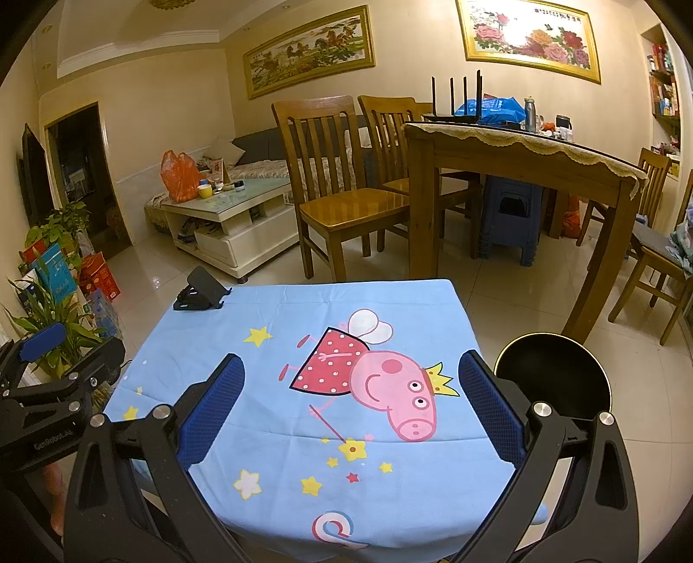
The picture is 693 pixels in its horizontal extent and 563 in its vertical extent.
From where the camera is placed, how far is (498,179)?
1205 mm

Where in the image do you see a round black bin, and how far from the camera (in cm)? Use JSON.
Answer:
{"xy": [552, 375], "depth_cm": 39.6}

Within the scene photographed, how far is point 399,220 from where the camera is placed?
102.4cm

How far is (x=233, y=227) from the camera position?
139.1 centimetres

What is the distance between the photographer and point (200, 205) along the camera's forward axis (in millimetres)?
1421

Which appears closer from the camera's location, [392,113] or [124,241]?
[392,113]

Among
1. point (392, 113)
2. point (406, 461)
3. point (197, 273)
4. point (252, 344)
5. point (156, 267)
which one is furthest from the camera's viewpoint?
point (156, 267)

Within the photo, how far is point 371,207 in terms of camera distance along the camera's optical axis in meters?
1.03

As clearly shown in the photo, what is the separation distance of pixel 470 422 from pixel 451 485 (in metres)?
0.09

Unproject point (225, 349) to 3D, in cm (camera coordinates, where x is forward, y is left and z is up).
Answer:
(41.6, 21.7, -12.3)

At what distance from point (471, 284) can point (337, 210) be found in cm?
76.4

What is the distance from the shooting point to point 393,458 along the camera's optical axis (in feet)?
0.79

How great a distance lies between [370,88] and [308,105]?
57.87 inches

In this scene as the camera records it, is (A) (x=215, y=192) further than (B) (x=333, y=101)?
Yes

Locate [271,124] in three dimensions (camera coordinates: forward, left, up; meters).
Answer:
(2.856, 0.992, 1.951)

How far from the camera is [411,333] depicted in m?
0.41

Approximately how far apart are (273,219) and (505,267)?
141.6 cm

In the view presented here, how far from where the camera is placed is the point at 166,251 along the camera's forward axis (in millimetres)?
2085
